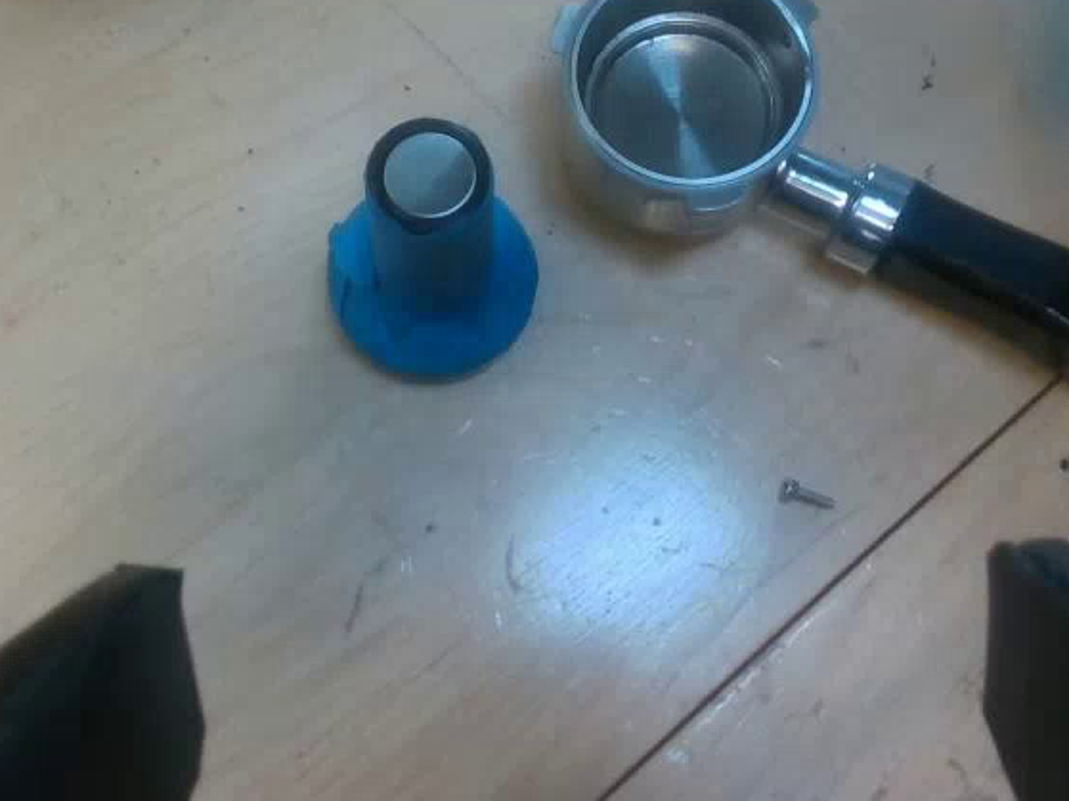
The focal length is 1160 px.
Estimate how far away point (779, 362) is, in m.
0.30
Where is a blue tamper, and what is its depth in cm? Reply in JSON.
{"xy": [431, 264], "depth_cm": 23.7}
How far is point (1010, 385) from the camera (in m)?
0.30
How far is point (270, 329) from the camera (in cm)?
28.3
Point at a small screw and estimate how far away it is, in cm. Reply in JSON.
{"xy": [792, 490], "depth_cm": 28.8}
